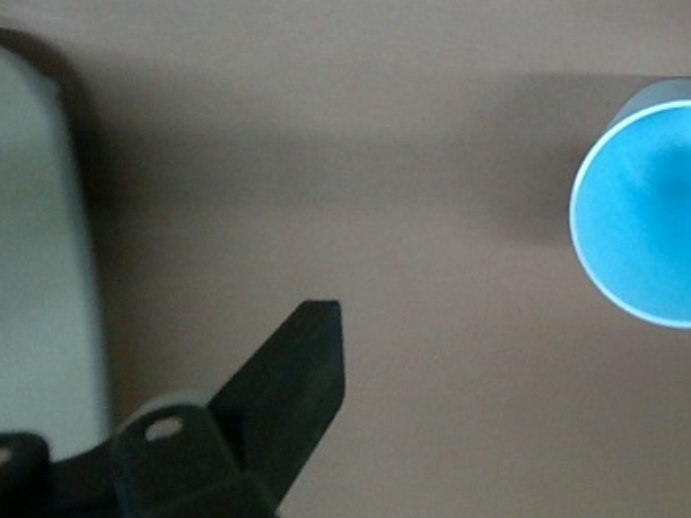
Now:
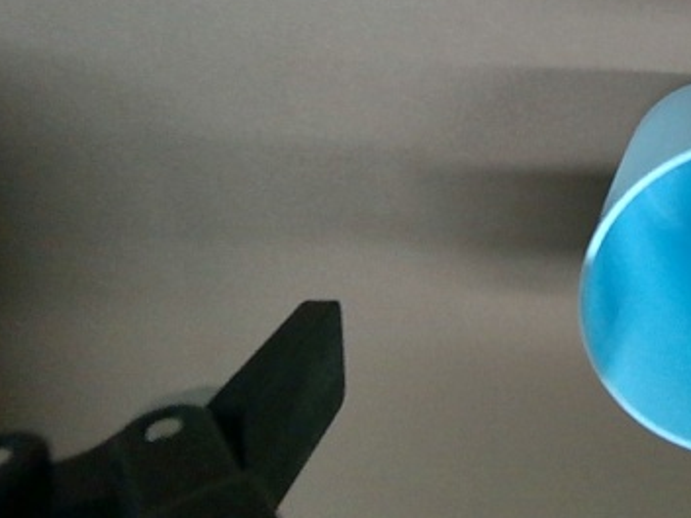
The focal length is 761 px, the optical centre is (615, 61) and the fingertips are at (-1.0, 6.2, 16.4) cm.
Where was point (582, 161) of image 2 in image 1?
[579, 141]
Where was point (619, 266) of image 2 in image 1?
[602, 207]
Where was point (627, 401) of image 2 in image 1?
[610, 292]
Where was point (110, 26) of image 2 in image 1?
[234, 47]
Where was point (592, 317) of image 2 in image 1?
[581, 238]
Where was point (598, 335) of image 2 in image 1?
[585, 250]
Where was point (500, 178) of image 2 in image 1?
[519, 156]
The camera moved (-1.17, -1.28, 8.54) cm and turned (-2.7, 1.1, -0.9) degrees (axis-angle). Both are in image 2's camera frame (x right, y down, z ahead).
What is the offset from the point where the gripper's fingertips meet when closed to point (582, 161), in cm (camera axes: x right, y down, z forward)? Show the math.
In image 1: (579, 141)
Lens distortion: small
Corrected for the turn = (579, 141) rotated by (2.7, -1.1, 0.9) degrees = (564, 104)
Parallax in y = 104 - 161 = -57 px
Pixels from centre = 104 - 61 = 43 px
Depth = (focal length * move down - pixels from centre * move ahead) / parallax = (761 * (-1.28) - 43 * 8.54) / (-57) = (-974.08 - 367.22) / (-57) = -1341.3 / (-57) = 23.5 cm
Right of the camera = (x - centre x) * depth / focal length = (582 - 615) * 23.5 / 761 = -1.0 cm
Down from the camera = (y - centre y) * depth / focal length = (161 - 61) * 23.5 / 761 = 3.1 cm
Offset = (right, down, depth) - fingertips = (-1.0, 3.1, 23.5) - (-1.0, 6.2, 16.4) = (0.0, -3.1, 7.1) cm
Would the fingertips close on that exact spot? no
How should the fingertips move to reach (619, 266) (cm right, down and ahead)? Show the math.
In image 1: (602, 207)
Lens distortion: small
Corrected for the turn = (602, 207) rotated by (2.7, -1.1, 0.9) degrees = (586, 170)
Parallax in y = 170 - 266 = -96 px
Pixels from centre = 170 - 61 = 109 px
Depth = (focal length * move down - pixels from centre * move ahead) / parallax = (761 * (-1.28) - 109 * 8.54) / (-96) = (-974.08 - 930.86) / (-96) = -1904.94 / (-96) = 19.8 cm
Right of the camera = (x - centre x) * depth / focal length = (619 - 615) * 19.8 / 761 = 0.1 cm
Down from the camera = (y - centre y) * depth / focal length = (266 - 61) * 19.8 / 761 = 5.3 cm
Offset = (right, down, depth) - fingertips = (0.1, 5.3, 19.8) - (-1.0, 6.2, 16.4) = (1.1, -0.9, 3.4) cm
Would the fingertips close on that exact spot? no
